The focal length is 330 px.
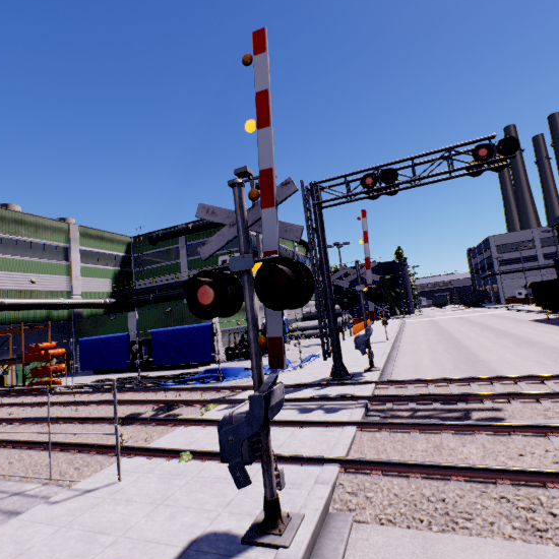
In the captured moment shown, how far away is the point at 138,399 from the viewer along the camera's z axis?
13.7 m

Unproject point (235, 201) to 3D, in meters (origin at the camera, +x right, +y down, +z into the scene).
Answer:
(-0.69, -1.22, 5.09)

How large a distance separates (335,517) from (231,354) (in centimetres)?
2208

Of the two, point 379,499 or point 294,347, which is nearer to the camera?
point 379,499

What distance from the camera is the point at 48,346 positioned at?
2245 centimetres

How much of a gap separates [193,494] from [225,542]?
1617 millimetres

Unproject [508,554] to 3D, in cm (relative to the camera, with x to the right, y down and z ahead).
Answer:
(284, 340, 400)

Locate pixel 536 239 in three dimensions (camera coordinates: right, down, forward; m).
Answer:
(54.16, -8.48, 67.62)

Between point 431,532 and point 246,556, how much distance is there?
2.58 metres

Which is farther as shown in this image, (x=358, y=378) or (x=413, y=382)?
(x=358, y=378)

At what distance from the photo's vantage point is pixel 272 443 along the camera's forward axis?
7775 mm

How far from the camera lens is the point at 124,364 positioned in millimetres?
18901

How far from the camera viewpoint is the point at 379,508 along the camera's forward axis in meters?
5.08

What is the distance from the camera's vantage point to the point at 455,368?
1448 centimetres

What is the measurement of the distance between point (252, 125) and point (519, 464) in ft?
24.4

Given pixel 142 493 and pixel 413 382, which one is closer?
pixel 142 493

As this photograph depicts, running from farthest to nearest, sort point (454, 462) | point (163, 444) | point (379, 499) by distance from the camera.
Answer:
point (163, 444) > point (454, 462) > point (379, 499)

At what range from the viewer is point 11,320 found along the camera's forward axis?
2784cm

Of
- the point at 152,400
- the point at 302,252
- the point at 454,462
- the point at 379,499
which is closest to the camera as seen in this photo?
the point at 379,499

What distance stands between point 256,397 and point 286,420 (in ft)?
16.5

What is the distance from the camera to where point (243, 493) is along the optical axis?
5.71 meters

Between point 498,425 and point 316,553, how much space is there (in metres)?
5.11

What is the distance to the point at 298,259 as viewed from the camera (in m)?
50.2
